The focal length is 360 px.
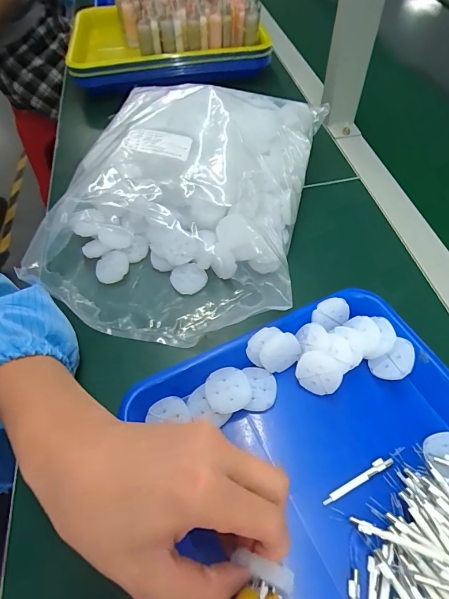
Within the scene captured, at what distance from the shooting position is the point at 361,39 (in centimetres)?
44.4

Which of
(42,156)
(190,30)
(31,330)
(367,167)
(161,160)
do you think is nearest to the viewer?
(31,330)

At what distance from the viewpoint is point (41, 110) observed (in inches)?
45.51

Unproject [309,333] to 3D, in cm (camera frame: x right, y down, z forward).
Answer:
(7.2, 2.8, 30.3)

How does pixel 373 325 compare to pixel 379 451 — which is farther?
pixel 373 325

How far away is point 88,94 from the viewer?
25.35 inches

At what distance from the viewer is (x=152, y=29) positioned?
2.058ft

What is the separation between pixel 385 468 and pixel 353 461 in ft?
0.07

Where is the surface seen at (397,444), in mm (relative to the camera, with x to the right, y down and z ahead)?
(130, 108, 268)

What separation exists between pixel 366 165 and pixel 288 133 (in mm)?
225

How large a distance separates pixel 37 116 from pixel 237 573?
138.3 cm

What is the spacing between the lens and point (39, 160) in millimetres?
1315

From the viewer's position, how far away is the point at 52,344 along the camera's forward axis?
29.4cm

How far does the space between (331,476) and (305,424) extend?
4.0 cm

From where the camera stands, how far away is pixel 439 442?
0.868 feet

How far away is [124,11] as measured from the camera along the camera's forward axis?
74.6 cm

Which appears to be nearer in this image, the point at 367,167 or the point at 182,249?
the point at 182,249

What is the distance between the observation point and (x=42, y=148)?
1.27 m

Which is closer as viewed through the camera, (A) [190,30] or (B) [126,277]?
(B) [126,277]

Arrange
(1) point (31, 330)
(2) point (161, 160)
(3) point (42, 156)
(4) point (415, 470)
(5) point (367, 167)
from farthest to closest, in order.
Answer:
(3) point (42, 156) > (5) point (367, 167) > (2) point (161, 160) > (1) point (31, 330) > (4) point (415, 470)

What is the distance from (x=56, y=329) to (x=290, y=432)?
20.9cm

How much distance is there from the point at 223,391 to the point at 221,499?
12.2 centimetres

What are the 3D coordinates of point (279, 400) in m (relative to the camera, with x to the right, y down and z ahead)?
(0.046, 0.083, 0.298)
